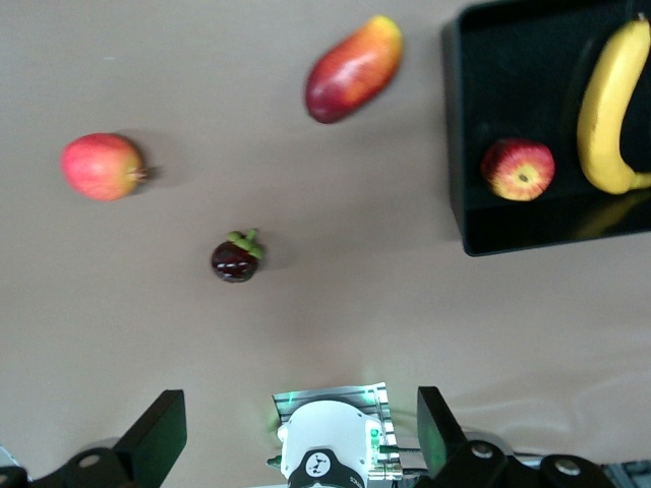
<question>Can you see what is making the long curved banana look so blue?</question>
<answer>The banana isn't blue, it's yellow.</answer>
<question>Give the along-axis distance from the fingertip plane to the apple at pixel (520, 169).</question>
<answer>0.267 metres</answer>
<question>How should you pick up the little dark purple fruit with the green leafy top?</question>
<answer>Grip its round sides gently, avoiding the stem</answer>
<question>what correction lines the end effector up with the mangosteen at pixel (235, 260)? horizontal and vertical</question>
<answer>0.108 metres to the left, then 0.017 metres up</answer>
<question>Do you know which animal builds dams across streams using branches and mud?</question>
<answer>Beavers build dams across streams with branches and mud.</answer>
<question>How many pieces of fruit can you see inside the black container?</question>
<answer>Two pieces of fruit</answer>
